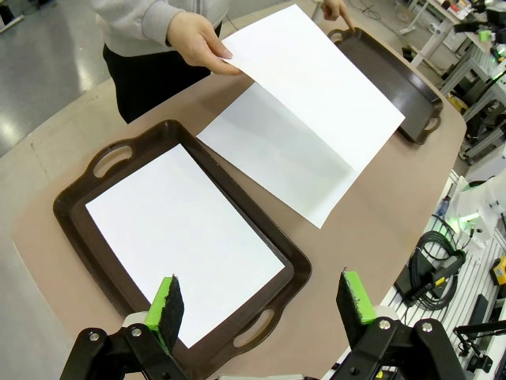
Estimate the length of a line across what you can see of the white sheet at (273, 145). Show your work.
True span: about 29.9 cm
Edges: (226, 110), (342, 197)
Apparent span = sqrt((342 - 226)^2 + (197 - 110)^2) = 145 px
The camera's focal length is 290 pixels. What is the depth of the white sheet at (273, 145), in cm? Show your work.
Depth = focal length * true span / apparent span = 290 * 29.9 / 145 = 59.8 cm
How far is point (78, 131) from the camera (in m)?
1.44
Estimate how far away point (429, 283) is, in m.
0.64
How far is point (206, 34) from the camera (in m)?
0.39
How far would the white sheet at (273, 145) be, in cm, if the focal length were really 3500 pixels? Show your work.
Depth = focal length * true span / apparent span = 3500 * 29.9 / 145 = 721.7 cm
